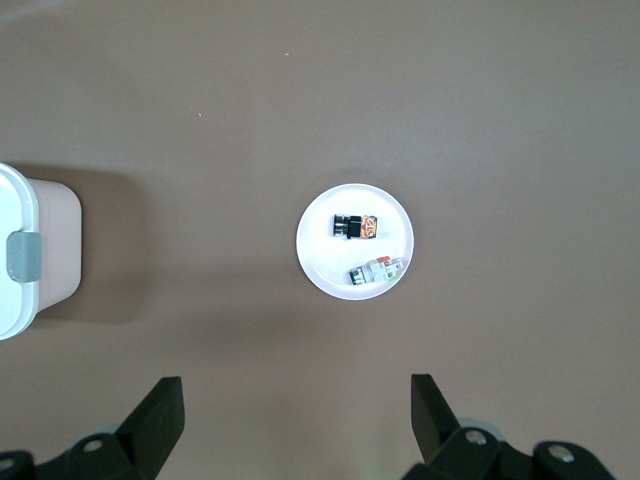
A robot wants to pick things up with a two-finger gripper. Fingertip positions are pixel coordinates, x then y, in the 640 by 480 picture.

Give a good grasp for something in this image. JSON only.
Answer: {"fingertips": [[355, 210], [355, 244]]}

